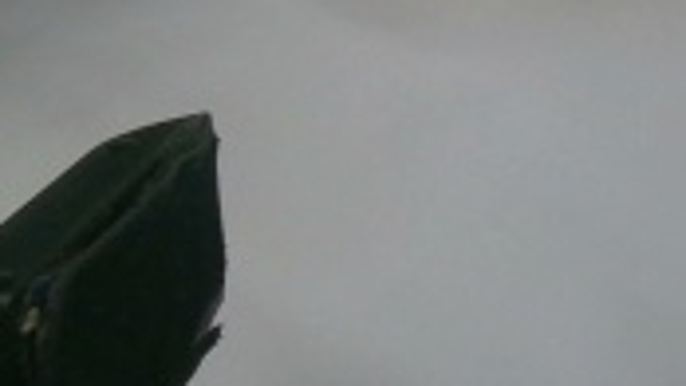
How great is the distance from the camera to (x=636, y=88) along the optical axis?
0.801 feet

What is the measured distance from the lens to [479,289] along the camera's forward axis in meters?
0.20

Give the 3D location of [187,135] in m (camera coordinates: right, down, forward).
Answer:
(-0.015, -0.006, 0.088)

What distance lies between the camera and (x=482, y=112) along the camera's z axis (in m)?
0.25

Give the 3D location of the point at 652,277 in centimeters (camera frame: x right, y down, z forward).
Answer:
(7.2, 2.0, 19.4)

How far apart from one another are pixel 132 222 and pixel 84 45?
0.24m

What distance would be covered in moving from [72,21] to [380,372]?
0.19 m

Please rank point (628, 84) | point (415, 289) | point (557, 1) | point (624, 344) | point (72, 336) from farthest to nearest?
point (557, 1)
point (628, 84)
point (415, 289)
point (624, 344)
point (72, 336)

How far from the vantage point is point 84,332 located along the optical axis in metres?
0.07

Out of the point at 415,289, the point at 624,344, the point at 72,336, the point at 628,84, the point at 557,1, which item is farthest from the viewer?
the point at 557,1

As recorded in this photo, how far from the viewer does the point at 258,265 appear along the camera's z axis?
0.707 feet

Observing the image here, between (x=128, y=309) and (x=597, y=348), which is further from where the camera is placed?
(x=597, y=348)

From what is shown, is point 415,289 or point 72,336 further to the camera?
point 415,289

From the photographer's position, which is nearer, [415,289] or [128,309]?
[128,309]

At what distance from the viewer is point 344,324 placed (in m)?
0.20

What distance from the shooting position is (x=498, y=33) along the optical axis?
10.77 inches

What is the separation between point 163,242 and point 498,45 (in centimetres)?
20.6

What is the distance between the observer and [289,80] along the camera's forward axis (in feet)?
0.89

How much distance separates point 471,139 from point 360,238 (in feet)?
0.15

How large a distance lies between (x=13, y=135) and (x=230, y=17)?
0.259 feet

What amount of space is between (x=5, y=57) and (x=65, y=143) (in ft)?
0.19

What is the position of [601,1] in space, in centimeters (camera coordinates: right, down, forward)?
(8.8, -6.5, 28.1)

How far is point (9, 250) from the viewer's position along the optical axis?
0.07m
